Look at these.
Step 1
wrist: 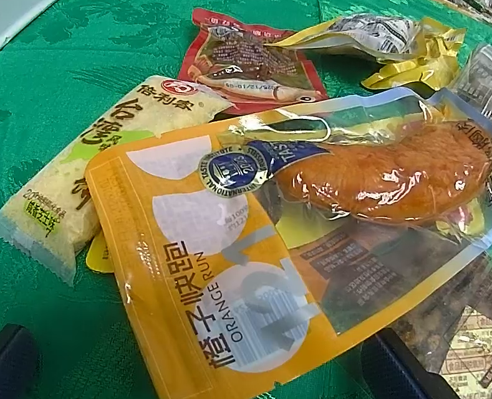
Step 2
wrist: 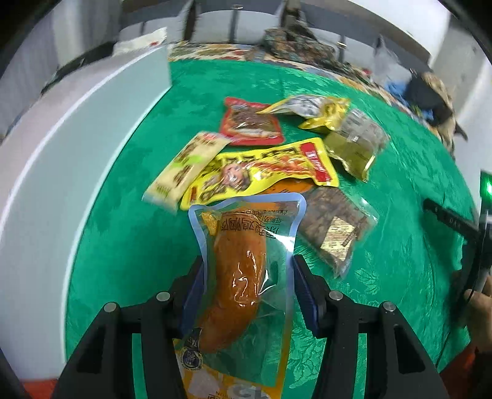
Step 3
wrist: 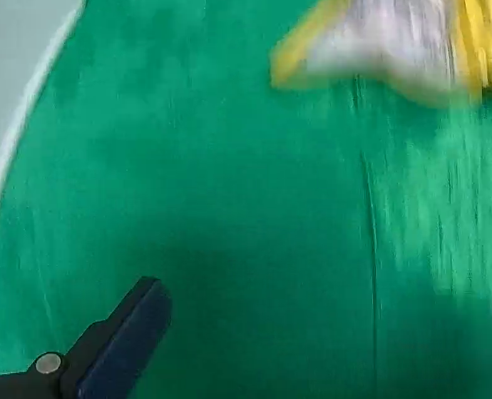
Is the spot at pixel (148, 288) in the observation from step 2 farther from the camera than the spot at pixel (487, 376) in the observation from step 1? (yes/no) yes
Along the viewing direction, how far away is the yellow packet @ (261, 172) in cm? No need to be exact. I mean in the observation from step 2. 18
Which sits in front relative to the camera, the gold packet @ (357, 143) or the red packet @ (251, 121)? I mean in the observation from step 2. gold packet
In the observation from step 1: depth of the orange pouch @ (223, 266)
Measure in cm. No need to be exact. 10
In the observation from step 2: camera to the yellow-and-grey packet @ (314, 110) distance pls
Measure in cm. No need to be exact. 23
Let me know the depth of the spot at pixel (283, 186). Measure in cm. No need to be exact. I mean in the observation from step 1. 12
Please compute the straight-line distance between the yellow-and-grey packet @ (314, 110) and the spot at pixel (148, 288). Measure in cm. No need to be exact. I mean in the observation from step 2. 29
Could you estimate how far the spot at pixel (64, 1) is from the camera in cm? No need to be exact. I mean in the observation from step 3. 25
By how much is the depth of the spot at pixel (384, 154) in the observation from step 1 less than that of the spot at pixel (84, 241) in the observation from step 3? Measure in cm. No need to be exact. 4
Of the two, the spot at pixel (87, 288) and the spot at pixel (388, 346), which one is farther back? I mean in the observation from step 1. spot at pixel (87, 288)
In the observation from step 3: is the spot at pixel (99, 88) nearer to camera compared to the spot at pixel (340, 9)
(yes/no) no
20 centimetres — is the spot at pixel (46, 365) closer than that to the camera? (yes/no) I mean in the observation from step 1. yes
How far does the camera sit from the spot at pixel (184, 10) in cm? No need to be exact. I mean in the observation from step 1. 26
